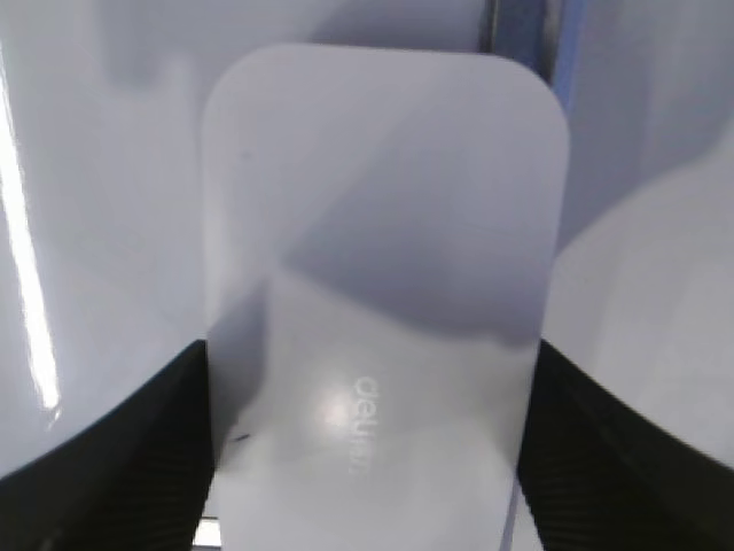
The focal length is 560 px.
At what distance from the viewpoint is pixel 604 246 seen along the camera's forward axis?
0.142 m

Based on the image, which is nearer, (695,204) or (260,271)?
(260,271)

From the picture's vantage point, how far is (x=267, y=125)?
9.6cm

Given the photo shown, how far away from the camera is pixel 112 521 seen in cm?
6.9

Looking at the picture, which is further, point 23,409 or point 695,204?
point 23,409

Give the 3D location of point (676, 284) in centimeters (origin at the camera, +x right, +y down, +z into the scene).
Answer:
(7.9, 0.8, 14.6)

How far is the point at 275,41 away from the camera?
123mm

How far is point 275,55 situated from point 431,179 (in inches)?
1.30

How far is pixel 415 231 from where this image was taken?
0.098 m

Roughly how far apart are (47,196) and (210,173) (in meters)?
0.065

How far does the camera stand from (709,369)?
0.155 meters

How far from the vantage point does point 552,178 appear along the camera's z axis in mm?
96

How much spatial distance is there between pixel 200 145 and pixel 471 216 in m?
0.070

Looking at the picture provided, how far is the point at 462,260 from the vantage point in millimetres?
99

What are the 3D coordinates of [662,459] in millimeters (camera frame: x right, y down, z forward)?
(39, 27, 75)

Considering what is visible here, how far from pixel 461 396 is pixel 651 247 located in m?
0.070

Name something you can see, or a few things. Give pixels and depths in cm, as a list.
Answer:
- eraser [383,287]: 10.1 cm

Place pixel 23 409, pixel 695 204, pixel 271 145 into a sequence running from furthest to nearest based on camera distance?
pixel 23 409 > pixel 695 204 > pixel 271 145
